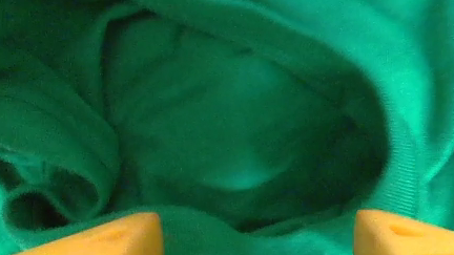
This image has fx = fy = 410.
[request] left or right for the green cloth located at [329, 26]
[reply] The green cloth located at [329, 26]? right.
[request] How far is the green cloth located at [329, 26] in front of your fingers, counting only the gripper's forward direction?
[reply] 6.9 centimeters.
